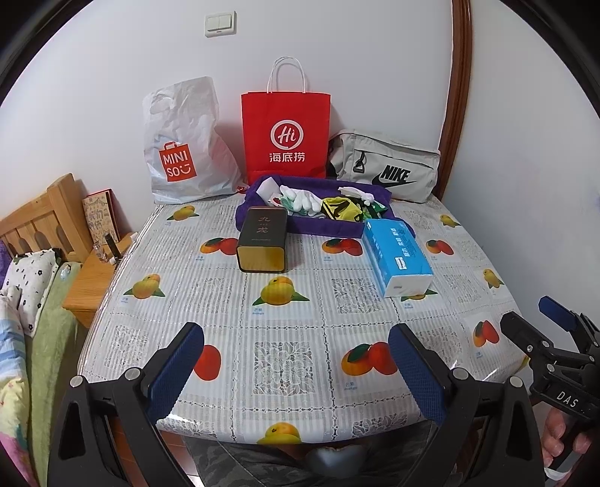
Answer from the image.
| the spot at pixel <243, 163> distance from viewpoint | 65 cm |
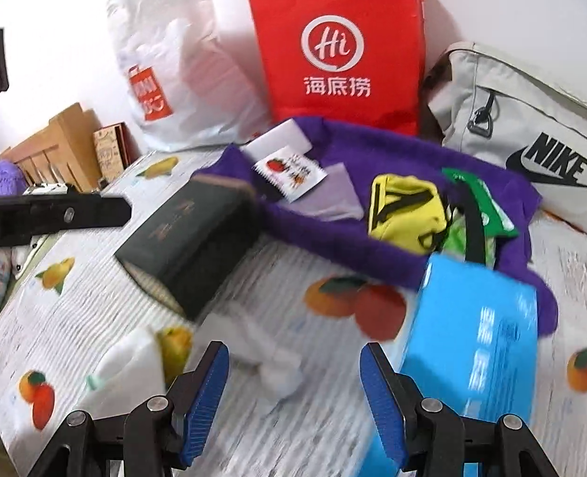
| the spot at pixel <411, 43> distance from viewpoint | 28 cm |
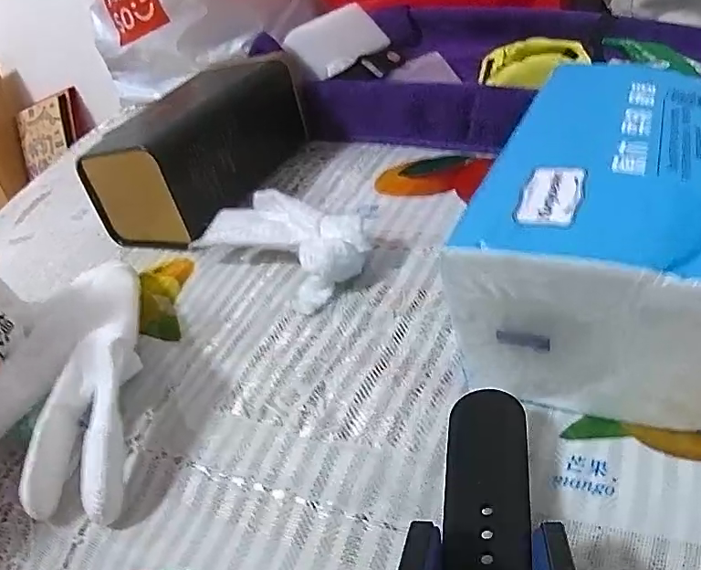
| the spot at pixel <557, 298> distance from viewpoint | 13 cm |
